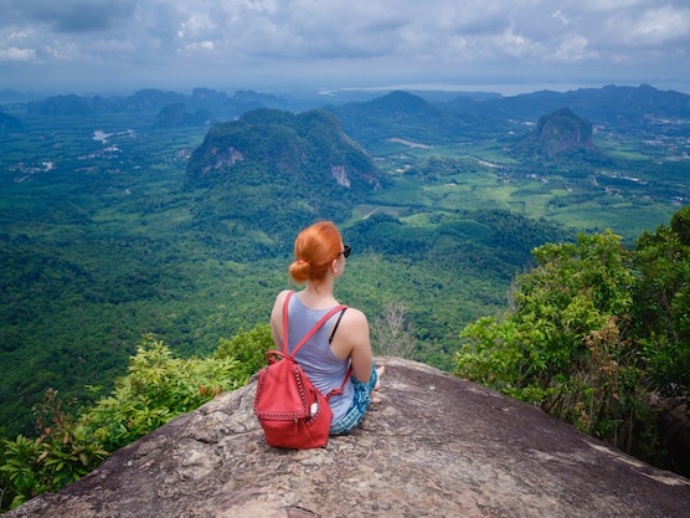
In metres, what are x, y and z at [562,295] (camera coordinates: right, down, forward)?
(3.78, 0.63, 7.46)

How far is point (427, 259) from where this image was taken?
6479 cm

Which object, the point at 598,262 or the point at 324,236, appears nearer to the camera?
the point at 324,236

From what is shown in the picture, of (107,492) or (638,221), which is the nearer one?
(107,492)

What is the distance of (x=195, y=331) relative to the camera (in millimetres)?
40891

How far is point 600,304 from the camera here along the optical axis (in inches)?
289

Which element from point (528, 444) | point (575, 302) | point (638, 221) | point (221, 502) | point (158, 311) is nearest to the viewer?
point (221, 502)

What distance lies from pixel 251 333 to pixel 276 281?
43873 mm

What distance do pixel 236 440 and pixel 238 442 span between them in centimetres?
7

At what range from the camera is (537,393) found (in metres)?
6.27

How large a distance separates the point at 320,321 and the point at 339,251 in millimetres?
498

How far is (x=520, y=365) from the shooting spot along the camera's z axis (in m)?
7.16

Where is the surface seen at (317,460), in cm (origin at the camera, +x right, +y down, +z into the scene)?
(-20, 146, 310)

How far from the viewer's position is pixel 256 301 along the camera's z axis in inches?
1929

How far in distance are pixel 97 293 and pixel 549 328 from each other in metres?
50.9

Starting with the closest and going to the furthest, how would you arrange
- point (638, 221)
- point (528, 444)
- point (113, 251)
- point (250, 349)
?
point (528, 444) < point (250, 349) < point (113, 251) < point (638, 221)

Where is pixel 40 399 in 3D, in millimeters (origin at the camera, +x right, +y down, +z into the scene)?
(-15751, 7258, 22105)

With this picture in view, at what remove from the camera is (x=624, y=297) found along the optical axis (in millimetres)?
7072

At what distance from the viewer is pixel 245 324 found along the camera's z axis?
134 ft

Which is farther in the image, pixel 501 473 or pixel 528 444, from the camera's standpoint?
pixel 528 444

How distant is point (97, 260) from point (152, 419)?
207 feet

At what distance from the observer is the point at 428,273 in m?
58.8

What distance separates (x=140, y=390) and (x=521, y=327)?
5776 millimetres
